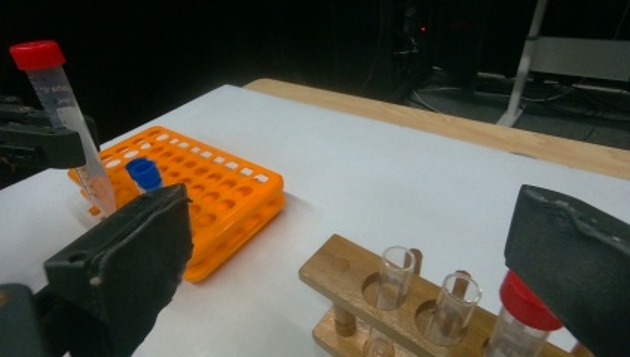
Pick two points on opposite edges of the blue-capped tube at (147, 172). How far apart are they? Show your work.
Real span ≈ 1.6 cm
Edge pixels: (134, 179), (157, 168)
Span in pixels = sqrt((157 - 134)^2 + (179 - 168)^2) = 25 px
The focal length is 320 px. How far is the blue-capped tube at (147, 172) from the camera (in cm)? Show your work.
Depth = focal length * real span / span in pixels = 320 * 1.6 / 25 = 20.5 cm
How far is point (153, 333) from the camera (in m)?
0.253
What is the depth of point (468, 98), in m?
1.798
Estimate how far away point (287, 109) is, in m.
0.547
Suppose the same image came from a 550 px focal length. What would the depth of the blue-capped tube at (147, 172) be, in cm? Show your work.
Depth = focal length * real span / span in pixels = 550 * 1.6 / 25 = 35.2 cm
